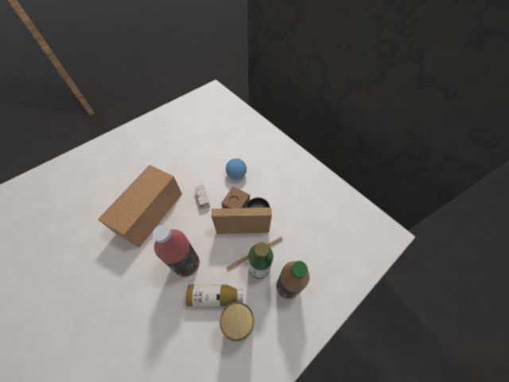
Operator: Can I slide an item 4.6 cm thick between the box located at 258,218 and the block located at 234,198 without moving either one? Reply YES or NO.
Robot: NO.
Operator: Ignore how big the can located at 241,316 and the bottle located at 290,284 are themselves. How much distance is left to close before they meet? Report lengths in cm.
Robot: 8.1 cm.
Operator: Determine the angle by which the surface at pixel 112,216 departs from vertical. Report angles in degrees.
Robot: 90 degrees.
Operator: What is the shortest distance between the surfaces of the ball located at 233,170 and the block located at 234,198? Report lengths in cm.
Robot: 3.9 cm.
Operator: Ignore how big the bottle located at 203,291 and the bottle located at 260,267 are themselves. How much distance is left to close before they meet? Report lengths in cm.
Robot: 4.0 cm.
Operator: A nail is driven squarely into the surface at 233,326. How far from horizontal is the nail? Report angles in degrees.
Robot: 90 degrees.
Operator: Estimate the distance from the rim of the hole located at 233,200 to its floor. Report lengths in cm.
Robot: 0.6 cm.
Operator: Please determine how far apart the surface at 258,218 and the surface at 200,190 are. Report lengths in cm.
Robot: 21.7 cm.
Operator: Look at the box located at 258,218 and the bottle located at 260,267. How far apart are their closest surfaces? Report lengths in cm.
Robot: 6.6 cm.
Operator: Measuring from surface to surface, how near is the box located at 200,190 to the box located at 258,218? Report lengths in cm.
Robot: 6.8 cm.
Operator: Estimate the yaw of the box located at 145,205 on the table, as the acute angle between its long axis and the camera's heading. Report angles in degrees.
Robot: 26 degrees.
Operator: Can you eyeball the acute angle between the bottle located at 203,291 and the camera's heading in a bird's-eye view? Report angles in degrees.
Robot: 89 degrees.
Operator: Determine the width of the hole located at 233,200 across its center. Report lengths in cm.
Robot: 2.8 cm.
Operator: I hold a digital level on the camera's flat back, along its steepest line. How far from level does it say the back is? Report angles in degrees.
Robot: 32 degrees.
